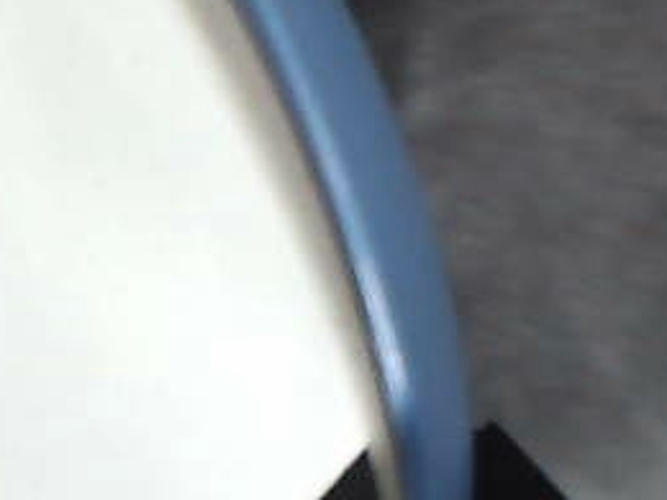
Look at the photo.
The camera sees point x=473, y=1 at a depth of seven inches.
The estimated depth of point x=368, y=206 from the camera is four inches.
Of point x=529, y=450 and point x=563, y=29, the more remote from the camera is point x=529, y=450.
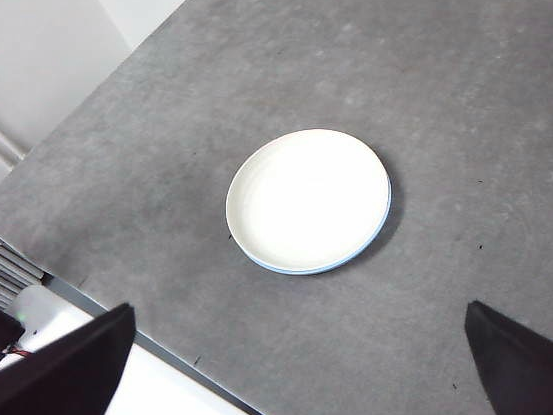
The camera sees point x=194, y=185 at a depth of twenty-six inches.
The estimated depth of point x=180, y=127 from the camera is twenty-nine inches.
Of point x=468, y=54 and point x=94, y=22, the more remote from the camera is point x=94, y=22.
